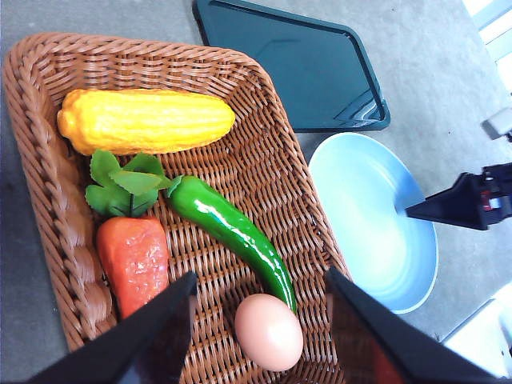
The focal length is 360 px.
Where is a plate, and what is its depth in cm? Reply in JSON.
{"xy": [366, 188], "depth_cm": 44.4}
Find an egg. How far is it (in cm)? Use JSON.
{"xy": [267, 327], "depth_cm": 25.0}
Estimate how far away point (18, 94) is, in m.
0.20
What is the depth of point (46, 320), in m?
0.23
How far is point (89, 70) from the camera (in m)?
0.25
